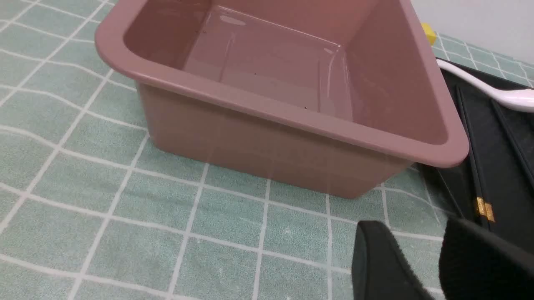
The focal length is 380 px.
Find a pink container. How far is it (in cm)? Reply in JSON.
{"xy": [292, 88], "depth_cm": 36.8}
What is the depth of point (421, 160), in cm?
20.8
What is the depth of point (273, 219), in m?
0.256
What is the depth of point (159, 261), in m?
0.213
